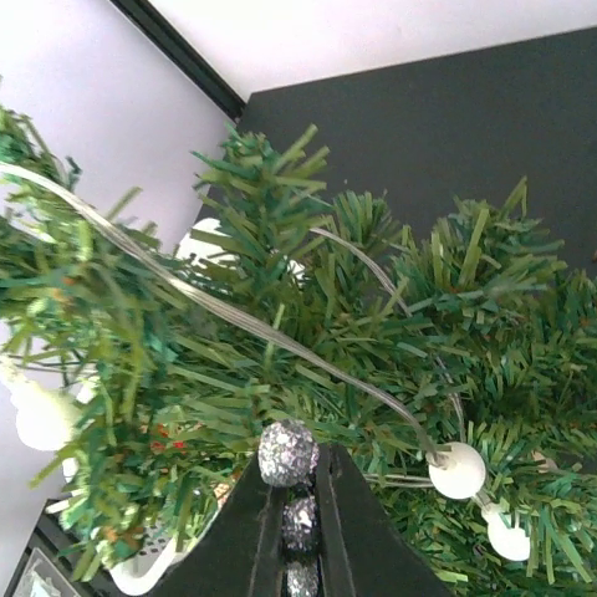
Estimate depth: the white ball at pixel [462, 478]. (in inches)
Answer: 5.2 in.
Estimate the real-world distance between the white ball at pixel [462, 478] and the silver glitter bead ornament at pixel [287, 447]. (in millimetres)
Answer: approx 82 mm
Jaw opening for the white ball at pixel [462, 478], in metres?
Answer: Roughly 0.015 m.
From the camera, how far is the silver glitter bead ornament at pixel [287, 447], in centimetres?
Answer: The silver glitter bead ornament at pixel [287, 447] sits about 7.2 cm away.
